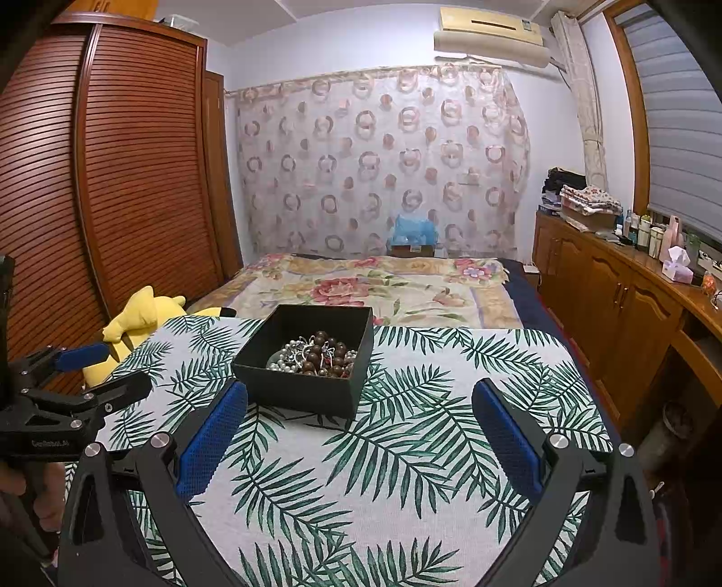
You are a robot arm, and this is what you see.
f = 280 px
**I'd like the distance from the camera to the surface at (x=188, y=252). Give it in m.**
Roughly 1.12 metres from the viewpoint.

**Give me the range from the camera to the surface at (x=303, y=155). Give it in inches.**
Close to 75 inches.

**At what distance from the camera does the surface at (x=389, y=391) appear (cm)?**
About 29 centimetres.

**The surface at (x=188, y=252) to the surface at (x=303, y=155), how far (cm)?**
Estimated: 127 centimetres.

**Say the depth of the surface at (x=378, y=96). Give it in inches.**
The depth is 64 inches.

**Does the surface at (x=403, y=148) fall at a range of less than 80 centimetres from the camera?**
no

